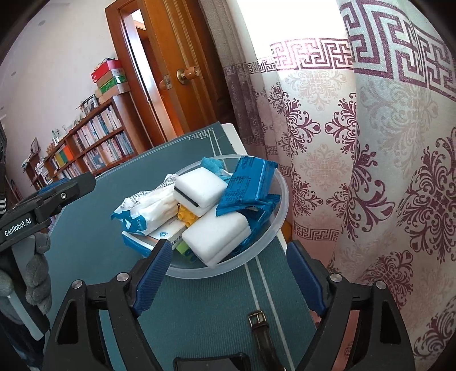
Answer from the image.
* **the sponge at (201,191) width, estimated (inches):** 2.1
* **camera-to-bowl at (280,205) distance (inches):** 7.7
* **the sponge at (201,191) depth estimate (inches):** 7.3
